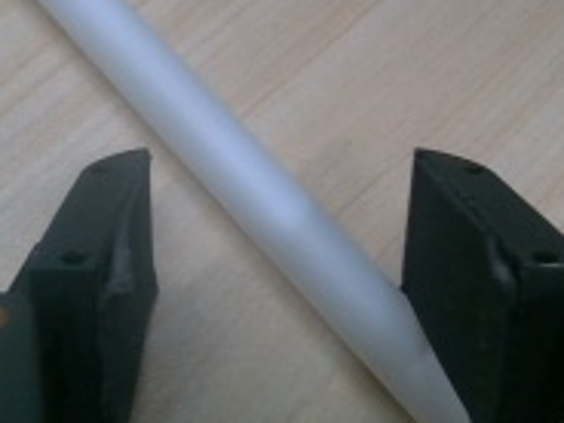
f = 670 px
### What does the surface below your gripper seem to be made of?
It seems to be made of light wood, or something with a wood-grain finish.

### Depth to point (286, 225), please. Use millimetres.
116

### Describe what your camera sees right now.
A long, pale cylindrical rod or tube runs diagonally from the upper left to the lower right across a light surface with wood grain. My two dark gripper fingers are open on either side of the view. The picture is a little blurry, and I see no other objects.

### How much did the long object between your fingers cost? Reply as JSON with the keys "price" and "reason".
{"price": null, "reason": "The photo doesn't show what it cost, so I can't tell."}

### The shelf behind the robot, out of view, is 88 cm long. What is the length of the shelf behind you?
88 cm

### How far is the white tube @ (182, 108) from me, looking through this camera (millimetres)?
120

